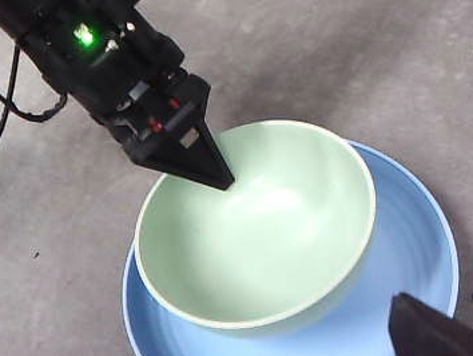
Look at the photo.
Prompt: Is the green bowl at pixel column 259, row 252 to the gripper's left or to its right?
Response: right

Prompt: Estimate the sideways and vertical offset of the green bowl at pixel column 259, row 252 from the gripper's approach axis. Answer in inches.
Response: 2.2 right, then 4.2 down

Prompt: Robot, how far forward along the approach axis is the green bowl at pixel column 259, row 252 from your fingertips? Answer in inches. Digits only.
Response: 8.6

